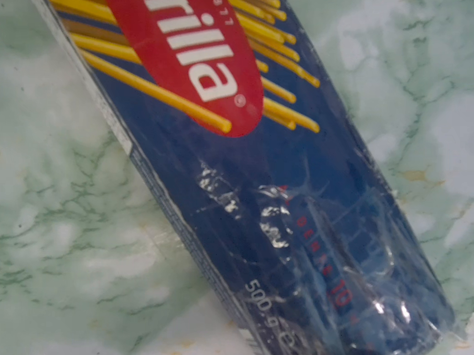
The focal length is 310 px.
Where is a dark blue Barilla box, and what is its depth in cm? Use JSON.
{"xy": [207, 140], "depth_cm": 8.9}
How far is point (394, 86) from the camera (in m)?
0.140
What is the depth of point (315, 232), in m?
0.092
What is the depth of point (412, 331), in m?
0.097
